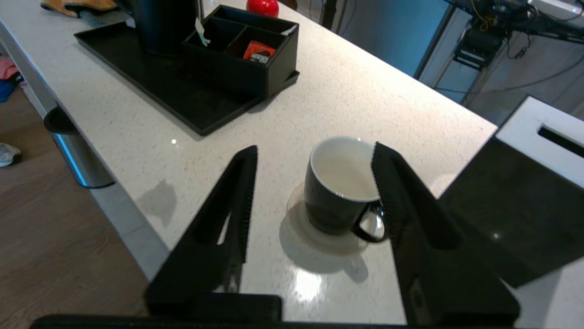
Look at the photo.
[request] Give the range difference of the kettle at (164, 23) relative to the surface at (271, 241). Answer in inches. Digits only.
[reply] 6.9
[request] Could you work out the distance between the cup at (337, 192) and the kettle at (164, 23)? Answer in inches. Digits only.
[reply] 17.7
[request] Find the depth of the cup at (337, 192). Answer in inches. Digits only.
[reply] 11.7
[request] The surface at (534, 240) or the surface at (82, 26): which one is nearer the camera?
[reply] surface at (534, 240)
